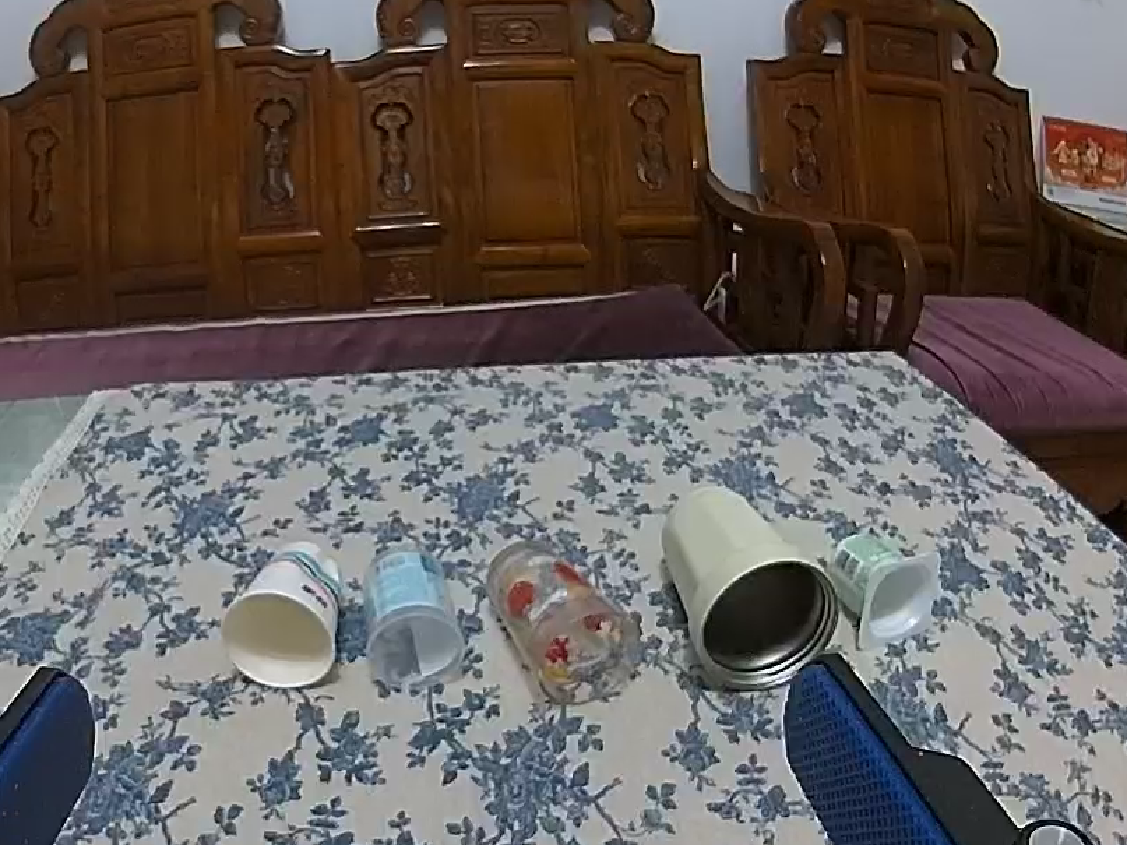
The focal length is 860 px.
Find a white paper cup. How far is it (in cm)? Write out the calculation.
Pixel: (285, 618)
Edges: (282, 550), (282, 689)
Apparent size = 689 - 550 = 139 px
Real size ≈ 8.7 cm
Distance from the camera = focal length × real size / apparent size = 860 × 8.7 / 139 = 53.8 cm
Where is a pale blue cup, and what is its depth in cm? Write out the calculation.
Pixel: (414, 620)
Edges: (382, 554), (427, 681)
Apparent size = √((427 - 382)² + (681 - 554)²) = 135 px
Real size ≈ 8.5 cm
Distance from the camera = focal length × real size / apparent size = 860 × 8.5 / 135 = 54.1 cm
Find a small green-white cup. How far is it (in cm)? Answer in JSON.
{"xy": [886, 583], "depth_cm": 50.0}
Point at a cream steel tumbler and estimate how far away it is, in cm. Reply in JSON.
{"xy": [746, 604], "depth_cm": 49.5}
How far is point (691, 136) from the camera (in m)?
1.533
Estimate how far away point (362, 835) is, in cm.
40.6
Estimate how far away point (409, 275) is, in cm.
157.8
